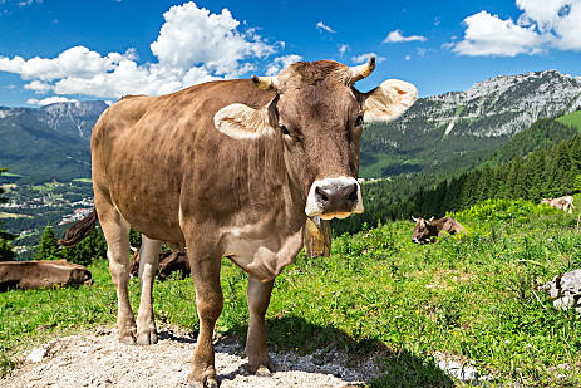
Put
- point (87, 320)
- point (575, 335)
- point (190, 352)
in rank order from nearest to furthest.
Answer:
point (575, 335) < point (190, 352) < point (87, 320)

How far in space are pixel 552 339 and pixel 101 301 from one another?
25.6 ft

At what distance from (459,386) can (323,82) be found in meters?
3.66

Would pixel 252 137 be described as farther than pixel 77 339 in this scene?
No

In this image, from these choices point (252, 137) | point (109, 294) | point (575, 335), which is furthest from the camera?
point (109, 294)

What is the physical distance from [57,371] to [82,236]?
360 centimetres

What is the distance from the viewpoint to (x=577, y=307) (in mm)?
5158

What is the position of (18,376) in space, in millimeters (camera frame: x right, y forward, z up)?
(-3353, 5388, -2241)

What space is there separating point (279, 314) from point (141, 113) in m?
3.84

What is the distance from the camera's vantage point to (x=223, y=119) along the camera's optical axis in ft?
12.4

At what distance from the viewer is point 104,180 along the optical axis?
6433 mm

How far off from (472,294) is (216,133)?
486 cm

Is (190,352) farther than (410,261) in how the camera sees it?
No

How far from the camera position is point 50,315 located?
766cm

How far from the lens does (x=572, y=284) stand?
536 cm

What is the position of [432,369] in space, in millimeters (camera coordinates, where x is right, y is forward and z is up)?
(1680, 4738, -2071)

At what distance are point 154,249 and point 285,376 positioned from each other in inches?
117

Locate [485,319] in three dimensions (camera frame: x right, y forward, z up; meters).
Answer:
(2.71, 5.49, -1.74)

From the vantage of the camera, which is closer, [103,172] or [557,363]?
[557,363]

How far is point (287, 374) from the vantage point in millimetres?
5042

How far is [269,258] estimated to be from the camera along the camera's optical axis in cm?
437

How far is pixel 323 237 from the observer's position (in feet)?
13.8

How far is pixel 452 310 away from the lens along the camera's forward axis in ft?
19.3
